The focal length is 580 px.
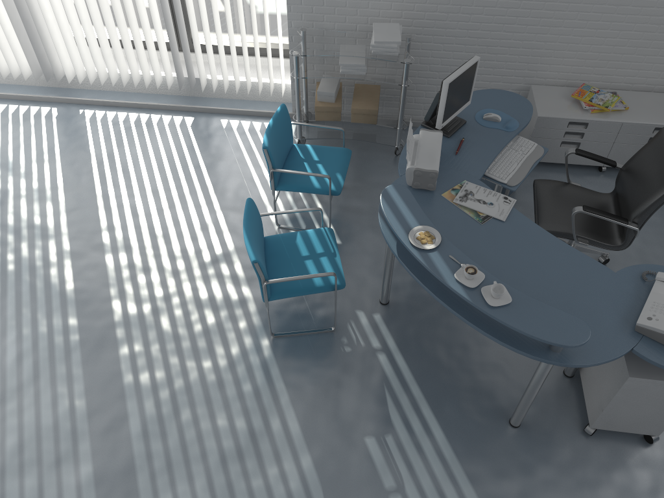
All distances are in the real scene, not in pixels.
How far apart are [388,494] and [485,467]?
1.74ft

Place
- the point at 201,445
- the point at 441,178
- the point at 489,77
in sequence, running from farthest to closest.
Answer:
the point at 489,77, the point at 441,178, the point at 201,445

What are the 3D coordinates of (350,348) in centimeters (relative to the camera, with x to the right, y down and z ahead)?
(11, 60, 345)

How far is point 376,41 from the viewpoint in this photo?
4012 millimetres

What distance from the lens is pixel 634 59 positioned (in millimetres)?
4322

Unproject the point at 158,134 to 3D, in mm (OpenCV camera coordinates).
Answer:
(-1462, -964, 4845)

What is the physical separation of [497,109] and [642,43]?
1.39m

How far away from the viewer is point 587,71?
4427 mm

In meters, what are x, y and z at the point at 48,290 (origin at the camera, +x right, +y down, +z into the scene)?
(-1.84, 0.27, 3.73)

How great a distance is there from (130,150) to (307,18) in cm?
178

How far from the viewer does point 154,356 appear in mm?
3404

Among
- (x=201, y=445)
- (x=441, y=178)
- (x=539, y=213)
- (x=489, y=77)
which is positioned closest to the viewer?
(x=201, y=445)

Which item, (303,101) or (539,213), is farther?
(303,101)

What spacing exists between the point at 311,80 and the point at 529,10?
5.69 ft

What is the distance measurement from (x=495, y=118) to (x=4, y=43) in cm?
414

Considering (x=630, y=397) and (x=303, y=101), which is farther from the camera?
(x=303, y=101)

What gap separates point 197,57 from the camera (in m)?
4.77

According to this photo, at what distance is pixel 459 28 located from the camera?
4290mm

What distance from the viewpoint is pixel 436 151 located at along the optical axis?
327 centimetres

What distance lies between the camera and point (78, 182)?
175 inches

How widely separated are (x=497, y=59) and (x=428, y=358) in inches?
96.4

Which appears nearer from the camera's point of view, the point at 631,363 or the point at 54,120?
the point at 631,363

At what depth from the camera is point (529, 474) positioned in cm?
295
